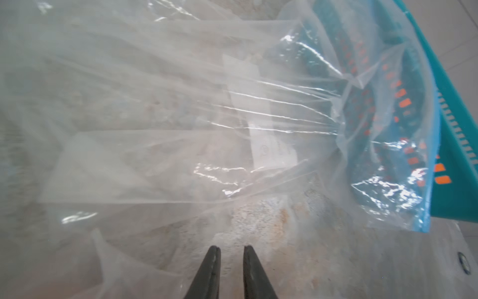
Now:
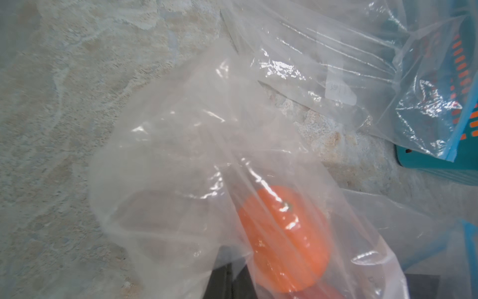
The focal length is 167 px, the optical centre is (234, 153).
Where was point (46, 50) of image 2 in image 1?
out of view
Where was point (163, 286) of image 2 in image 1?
out of view
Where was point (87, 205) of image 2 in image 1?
out of view
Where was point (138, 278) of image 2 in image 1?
out of view
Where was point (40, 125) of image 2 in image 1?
out of view
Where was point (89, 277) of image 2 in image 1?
out of view
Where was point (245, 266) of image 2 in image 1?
moved
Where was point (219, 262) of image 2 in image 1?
moved
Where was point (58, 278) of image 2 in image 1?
out of view
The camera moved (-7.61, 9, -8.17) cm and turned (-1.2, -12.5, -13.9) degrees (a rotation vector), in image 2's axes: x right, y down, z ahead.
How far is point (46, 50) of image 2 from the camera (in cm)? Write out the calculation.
Same point in image 1: out of view, so can't triangulate
Depth by eye ≈ 13.6 cm
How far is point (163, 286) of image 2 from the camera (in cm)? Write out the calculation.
Same point in image 1: out of view, so can't triangulate
Depth by eye ≈ 13.1 cm
